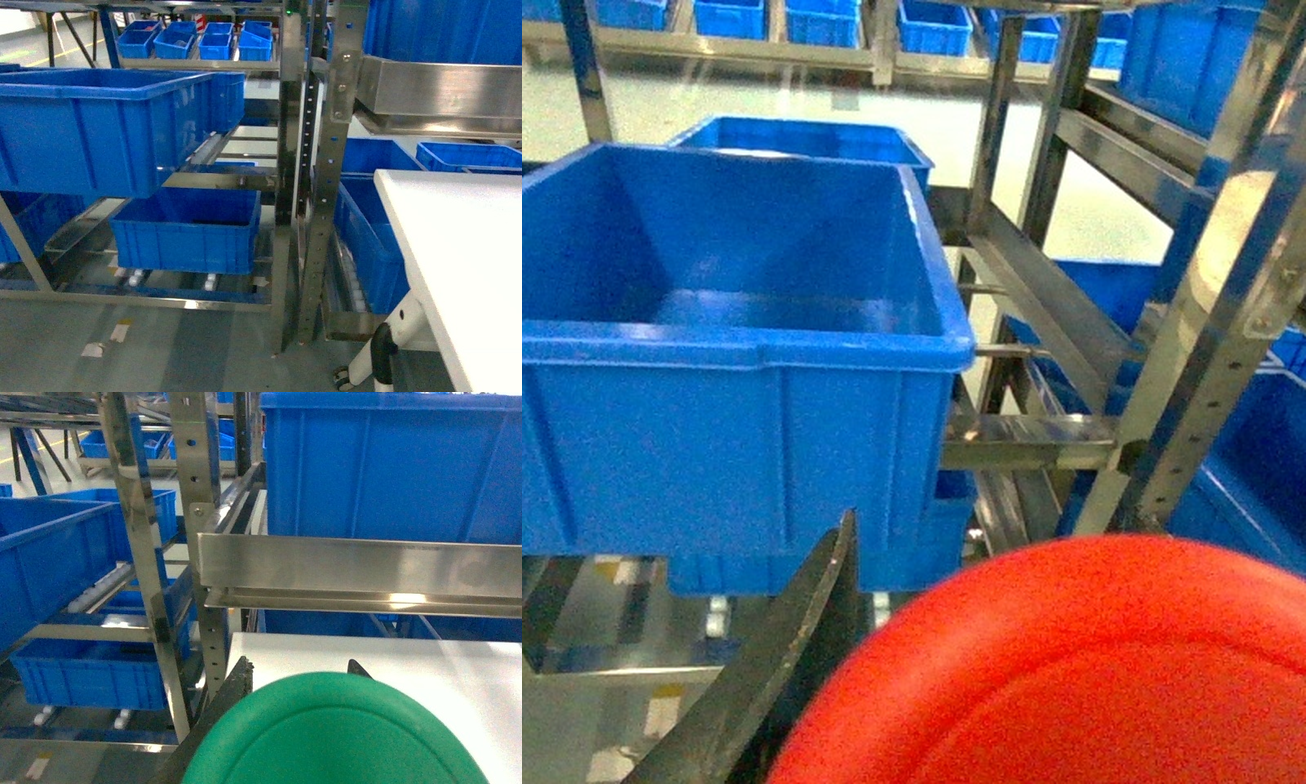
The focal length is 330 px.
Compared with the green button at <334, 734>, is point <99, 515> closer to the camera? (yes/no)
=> No
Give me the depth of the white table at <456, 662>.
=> 46.8 cm
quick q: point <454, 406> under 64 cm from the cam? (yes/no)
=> Yes
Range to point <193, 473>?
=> 47.2 cm
